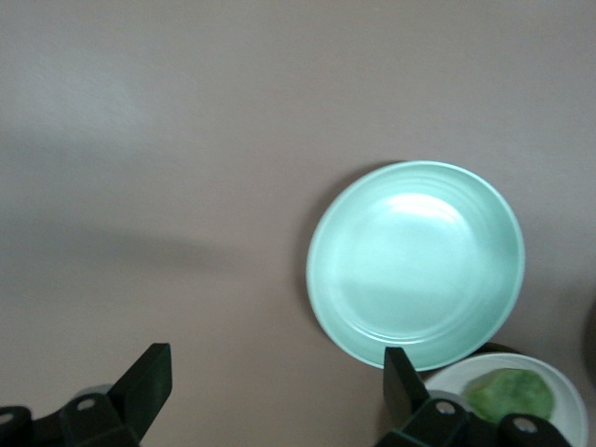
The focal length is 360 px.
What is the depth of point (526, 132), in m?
0.334
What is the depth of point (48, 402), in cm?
35.9
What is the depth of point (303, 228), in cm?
34.1
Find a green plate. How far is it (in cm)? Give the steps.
Position in the image: (414, 265)
Edges: (308, 257), (523, 273)
Size in the image = √((523 - 308)² + (273 - 257)²) = 216 px
Real size ≈ 19.7 cm
Depth = focal length × real size / size in the image = 360 × 19.7 / 216 = 32.8 cm
